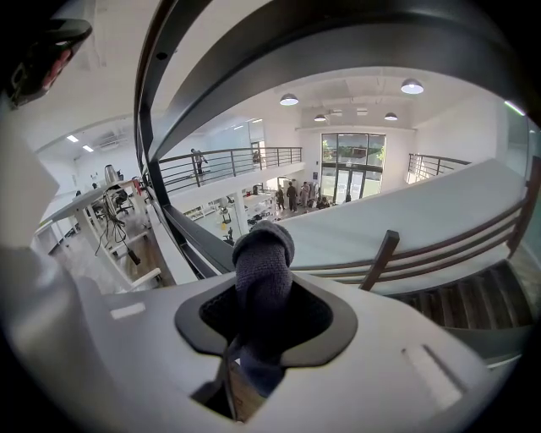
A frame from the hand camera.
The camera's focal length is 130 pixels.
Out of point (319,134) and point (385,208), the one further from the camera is point (319,134).
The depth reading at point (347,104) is 13.4 feet.
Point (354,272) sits 4.9 feet from the camera.
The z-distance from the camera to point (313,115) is 17.4 feet.
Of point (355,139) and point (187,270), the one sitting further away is point (355,139).
